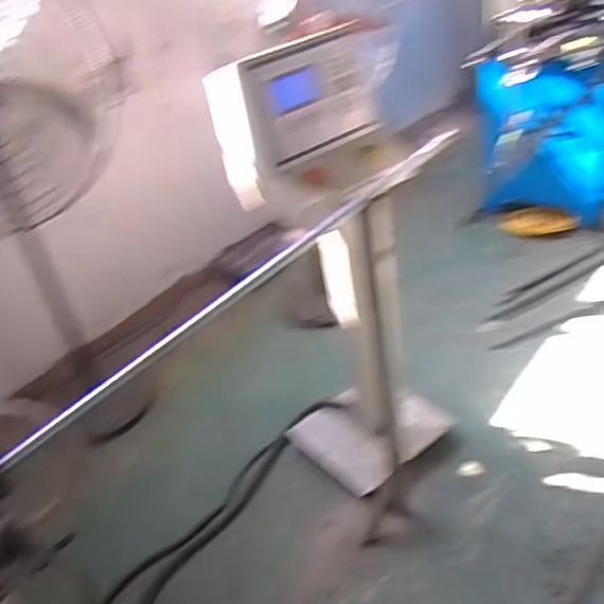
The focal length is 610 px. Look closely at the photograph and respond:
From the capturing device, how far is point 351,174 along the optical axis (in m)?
1.56

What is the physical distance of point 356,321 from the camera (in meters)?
1.72

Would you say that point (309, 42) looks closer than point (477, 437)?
Yes

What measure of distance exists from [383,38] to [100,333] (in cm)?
153.6

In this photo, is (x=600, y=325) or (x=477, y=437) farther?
(x=600, y=325)

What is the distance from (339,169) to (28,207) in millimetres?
1018

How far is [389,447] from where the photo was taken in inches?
69.81

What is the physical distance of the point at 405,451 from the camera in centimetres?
180.8

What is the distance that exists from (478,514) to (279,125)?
1.29m

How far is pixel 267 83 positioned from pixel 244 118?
0.12 meters

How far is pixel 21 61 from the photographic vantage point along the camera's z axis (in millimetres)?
1702

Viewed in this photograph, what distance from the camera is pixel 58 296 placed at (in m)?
2.17

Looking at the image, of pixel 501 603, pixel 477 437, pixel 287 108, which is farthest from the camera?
pixel 477 437

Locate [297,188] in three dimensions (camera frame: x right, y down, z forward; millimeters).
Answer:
(-11, -272, 1463)

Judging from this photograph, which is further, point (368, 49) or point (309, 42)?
point (368, 49)

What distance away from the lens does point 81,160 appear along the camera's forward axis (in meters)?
1.89

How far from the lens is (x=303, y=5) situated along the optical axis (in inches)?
82.06

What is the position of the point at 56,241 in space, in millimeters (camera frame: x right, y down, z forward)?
(-842, -209, 2105)

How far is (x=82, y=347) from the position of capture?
2.33 metres

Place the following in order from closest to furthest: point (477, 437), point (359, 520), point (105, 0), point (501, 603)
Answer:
point (501, 603) < point (359, 520) < point (477, 437) < point (105, 0)

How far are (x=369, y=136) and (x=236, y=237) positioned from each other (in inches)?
54.83

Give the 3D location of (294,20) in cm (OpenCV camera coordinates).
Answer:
(-2.7, -96.5, 210.3)

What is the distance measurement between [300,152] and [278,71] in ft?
0.60
